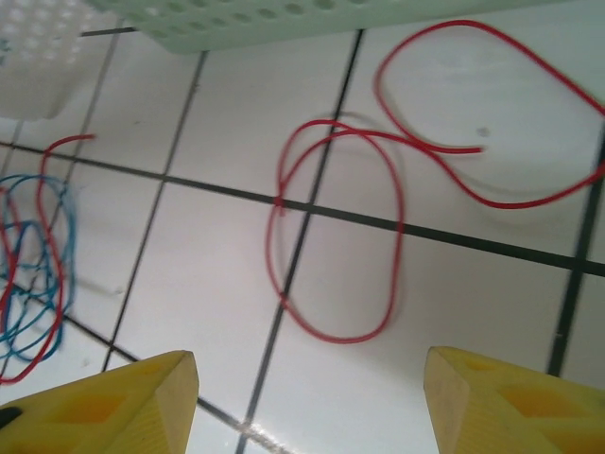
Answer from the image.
### between the surface at (197,425) and the surface at (389,325) which is further from camera
the surface at (197,425)

### Can the camera see the white tiled desk right now? (yes/no)
yes

### Is a mint basket in the frame? (yes/no)
yes

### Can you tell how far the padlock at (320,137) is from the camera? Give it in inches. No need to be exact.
I can't see the padlock here.

